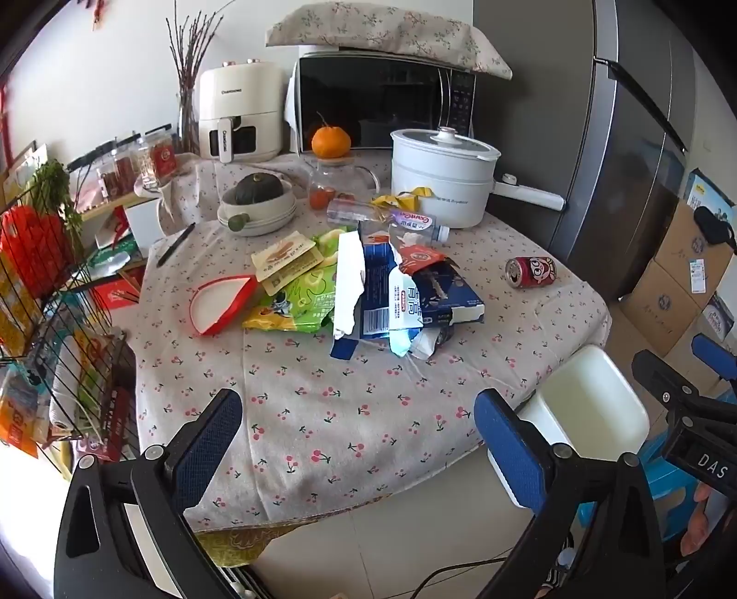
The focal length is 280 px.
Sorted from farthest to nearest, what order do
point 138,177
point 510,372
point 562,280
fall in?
point 138,177 > point 562,280 > point 510,372

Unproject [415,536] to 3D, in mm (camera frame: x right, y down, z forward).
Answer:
(101, 419, 398)

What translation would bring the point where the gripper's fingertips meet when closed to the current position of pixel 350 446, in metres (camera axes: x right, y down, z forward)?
(-0.010, 0.096, 0.121)

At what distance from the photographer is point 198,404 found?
26.4cm

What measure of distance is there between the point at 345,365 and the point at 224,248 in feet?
1.20

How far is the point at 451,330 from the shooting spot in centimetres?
35.0

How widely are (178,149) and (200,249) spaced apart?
47.3 cm

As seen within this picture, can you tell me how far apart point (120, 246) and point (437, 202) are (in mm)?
944

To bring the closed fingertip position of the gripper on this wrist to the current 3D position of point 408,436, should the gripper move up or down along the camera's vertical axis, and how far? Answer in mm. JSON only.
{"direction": "down", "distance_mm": 91}

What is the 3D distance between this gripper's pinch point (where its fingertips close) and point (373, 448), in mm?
157

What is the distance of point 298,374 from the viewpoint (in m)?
0.31

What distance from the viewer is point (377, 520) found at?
1.377ft

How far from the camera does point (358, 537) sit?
15.66 inches

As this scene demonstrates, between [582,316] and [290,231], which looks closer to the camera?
[582,316]

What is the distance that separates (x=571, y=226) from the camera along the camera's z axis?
0.54m

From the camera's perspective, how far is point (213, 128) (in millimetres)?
553

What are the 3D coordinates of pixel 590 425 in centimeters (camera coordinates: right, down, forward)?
(47.8, 23.9, 40.6)

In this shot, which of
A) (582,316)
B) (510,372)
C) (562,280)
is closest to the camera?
(510,372)

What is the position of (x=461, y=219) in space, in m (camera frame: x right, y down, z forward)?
(0.210, -0.190, 0.542)

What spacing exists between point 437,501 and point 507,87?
42.27 inches

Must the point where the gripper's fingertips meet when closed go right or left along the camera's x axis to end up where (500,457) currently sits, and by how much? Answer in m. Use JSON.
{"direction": "right", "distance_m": 0.049}

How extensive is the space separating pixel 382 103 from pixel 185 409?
0.73 metres

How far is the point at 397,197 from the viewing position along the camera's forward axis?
1.730ft

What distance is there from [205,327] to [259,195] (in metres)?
0.29

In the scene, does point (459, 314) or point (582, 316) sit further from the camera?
point (582, 316)

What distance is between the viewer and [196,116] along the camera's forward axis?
59.8cm

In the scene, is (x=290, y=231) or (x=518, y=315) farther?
(x=290, y=231)
